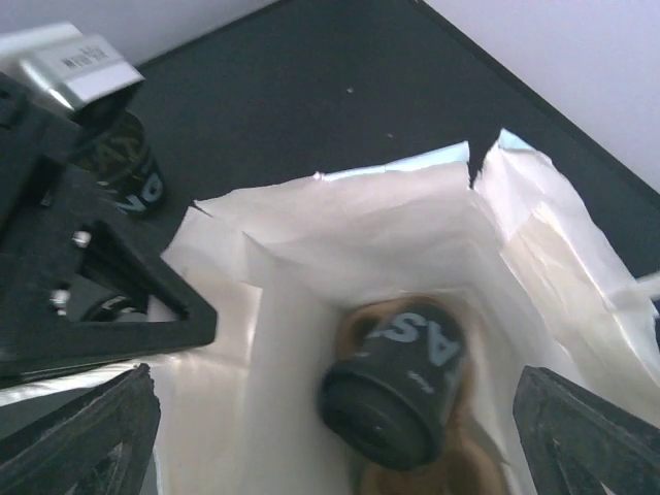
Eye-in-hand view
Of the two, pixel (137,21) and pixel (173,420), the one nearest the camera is pixel (173,420).
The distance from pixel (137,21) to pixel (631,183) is 676 millimetres.
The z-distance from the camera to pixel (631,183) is 483 millimetres.
